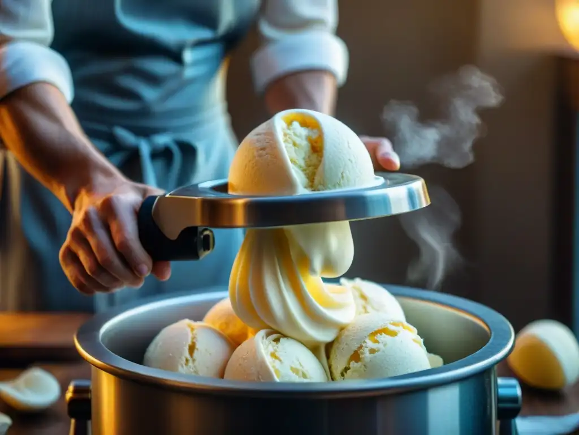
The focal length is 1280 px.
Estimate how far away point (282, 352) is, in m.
0.774
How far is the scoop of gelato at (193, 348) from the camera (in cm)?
80.8
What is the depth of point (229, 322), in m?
0.847
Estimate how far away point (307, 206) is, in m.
0.726
